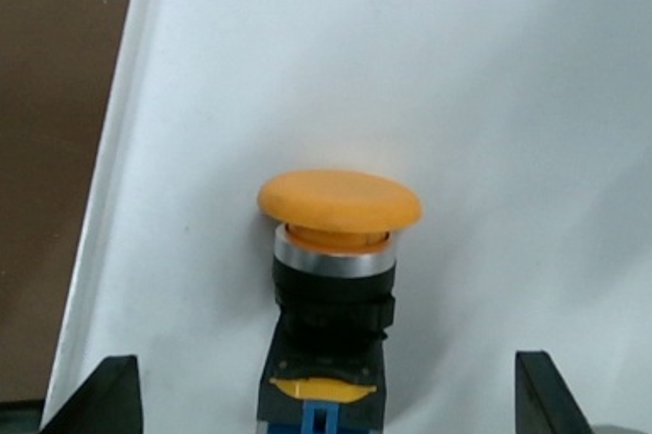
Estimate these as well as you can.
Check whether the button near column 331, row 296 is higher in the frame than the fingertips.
yes
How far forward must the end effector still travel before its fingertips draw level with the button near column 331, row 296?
0.7 cm
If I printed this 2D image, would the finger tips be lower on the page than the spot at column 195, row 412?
no
